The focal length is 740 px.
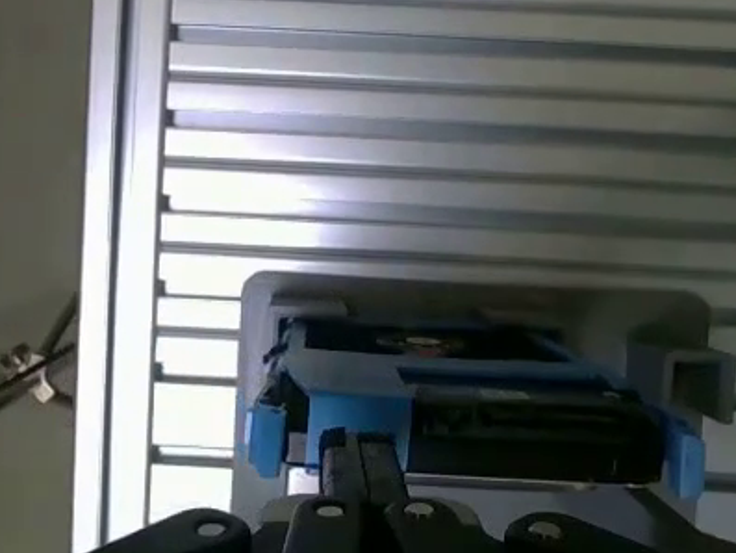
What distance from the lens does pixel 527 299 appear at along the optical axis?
0.349m

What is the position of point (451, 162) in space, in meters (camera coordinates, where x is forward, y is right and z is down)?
(0.343, 0.038, -0.053)

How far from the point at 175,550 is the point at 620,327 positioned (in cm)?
29.1

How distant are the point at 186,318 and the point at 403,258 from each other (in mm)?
105

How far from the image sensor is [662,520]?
240 mm

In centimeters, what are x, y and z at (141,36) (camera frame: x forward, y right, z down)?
(33.0, -10.6, -11.2)

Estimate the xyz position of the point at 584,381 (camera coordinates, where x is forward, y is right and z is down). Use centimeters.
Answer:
(23.1, 6.5, 3.1)

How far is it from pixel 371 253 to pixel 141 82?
0.134m

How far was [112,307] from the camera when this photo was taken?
0.339 meters

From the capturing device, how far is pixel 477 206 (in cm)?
34.5

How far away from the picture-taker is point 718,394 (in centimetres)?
31.9

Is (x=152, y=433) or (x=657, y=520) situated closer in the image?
(x=657, y=520)

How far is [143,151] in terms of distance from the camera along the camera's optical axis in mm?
334

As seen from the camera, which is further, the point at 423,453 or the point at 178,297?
the point at 178,297

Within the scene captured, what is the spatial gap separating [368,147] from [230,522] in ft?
0.832

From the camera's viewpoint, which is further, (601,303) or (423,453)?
(601,303)

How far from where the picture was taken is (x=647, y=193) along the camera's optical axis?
0.350 m

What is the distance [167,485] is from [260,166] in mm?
157

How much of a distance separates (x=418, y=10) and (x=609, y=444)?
0.220m

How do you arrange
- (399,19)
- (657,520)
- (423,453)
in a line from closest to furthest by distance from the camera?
(423,453), (657,520), (399,19)

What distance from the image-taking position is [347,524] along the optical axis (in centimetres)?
10.9

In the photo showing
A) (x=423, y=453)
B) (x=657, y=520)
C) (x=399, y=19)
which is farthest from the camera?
(x=399, y=19)

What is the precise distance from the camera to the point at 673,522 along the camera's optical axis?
0.785 feet
